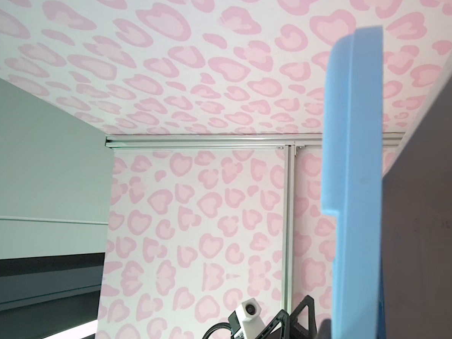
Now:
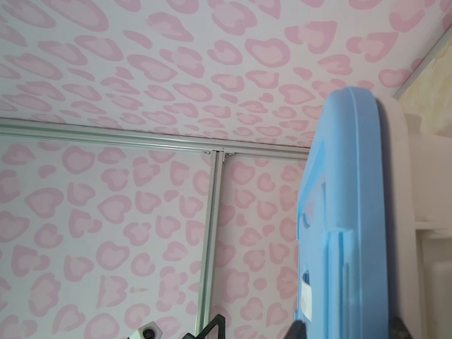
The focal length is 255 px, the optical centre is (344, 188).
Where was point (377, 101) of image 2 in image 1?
moved
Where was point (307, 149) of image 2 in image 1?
hidden
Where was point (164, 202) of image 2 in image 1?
[247, 197]
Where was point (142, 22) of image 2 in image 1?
[217, 22]
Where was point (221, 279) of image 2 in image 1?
[300, 268]
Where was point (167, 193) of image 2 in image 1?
[249, 189]
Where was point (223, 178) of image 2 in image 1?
[296, 171]
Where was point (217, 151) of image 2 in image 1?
[289, 145]
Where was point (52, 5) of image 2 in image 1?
[149, 23]
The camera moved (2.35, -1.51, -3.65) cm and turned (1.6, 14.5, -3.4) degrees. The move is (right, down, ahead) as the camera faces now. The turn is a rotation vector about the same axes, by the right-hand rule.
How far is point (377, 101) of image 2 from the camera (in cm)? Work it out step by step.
Match in image 1: it moved, so can't triangulate
Depth by eye ≈ 11.3 cm
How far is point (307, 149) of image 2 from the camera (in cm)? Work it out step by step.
Match in image 1: hidden, so can't triangulate
Depth by eye ≈ 82.8 cm
